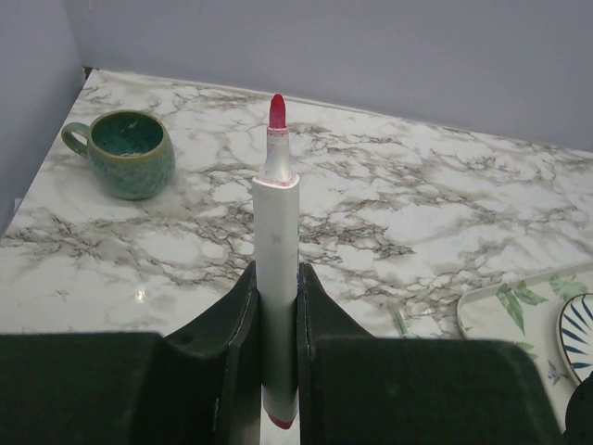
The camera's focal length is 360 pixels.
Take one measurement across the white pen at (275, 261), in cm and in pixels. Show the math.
True size ≈ 1.2 cm
Edges: (256, 261), (297, 261)
Apparent size = 297 - 256 = 41 px
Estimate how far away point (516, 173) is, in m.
0.730
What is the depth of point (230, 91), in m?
0.689
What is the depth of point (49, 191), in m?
0.483
